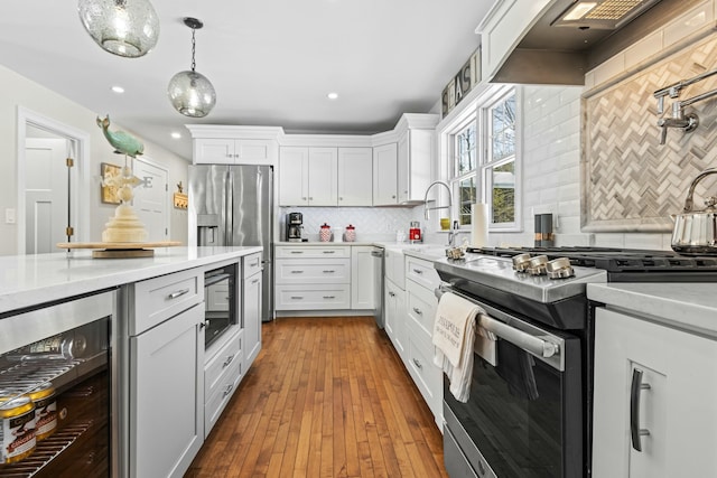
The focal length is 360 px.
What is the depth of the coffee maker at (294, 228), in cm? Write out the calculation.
Opposite edges: (294, 211), (294, 241)
Physical size: about 39.1 cm
Size in the image = 241 - 211 = 30 px
Distance from the camera = focal length * physical size / size in the image = 360 * 39.1 / 30 = 469.2 cm
